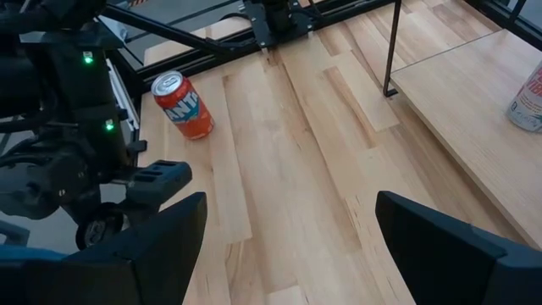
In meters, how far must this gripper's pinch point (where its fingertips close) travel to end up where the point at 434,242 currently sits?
0.049

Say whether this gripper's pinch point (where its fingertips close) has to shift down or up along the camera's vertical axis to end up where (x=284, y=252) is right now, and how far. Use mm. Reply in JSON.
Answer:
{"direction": "down", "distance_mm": 116}

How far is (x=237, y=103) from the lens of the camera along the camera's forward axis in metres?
0.555

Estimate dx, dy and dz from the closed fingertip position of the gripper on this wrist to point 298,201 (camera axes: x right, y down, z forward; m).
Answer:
(0.033, 0.052, 0.302)

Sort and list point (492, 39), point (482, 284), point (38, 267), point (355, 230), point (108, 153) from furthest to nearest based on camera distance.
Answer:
point (492, 39), point (355, 230), point (108, 153), point (482, 284), point (38, 267)

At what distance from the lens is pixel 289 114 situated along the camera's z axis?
1.665 ft

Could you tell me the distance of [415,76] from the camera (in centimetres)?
42.5

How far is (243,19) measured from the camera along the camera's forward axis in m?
0.713

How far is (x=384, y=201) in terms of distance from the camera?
102mm

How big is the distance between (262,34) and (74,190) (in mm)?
518

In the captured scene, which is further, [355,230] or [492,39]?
[492,39]

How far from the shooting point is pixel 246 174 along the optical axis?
45.9cm

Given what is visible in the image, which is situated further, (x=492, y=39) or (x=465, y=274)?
(x=492, y=39)

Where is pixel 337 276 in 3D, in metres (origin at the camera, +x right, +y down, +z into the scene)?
(0.085, 0.155, 0.344)

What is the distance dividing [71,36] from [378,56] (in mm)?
496

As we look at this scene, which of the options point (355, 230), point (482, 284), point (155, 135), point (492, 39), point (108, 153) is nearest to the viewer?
point (482, 284)

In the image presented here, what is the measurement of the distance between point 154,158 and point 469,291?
1.765ft

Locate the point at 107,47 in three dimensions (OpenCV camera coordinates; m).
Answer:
(-0.146, -0.096, 0.244)

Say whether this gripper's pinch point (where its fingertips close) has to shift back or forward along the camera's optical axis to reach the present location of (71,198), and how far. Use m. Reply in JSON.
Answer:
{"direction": "forward", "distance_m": 0.109}

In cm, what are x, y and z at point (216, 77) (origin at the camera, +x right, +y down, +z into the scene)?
(-12.0, -17.2, 61.6)

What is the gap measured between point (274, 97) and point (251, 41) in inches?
6.72

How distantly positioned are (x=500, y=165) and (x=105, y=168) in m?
0.436

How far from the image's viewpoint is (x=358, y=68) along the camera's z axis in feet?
1.731

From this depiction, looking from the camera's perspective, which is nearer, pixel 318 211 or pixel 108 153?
pixel 108 153

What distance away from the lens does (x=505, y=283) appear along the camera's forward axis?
0.183 feet

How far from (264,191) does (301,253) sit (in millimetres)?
112

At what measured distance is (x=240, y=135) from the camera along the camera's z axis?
0.507 meters
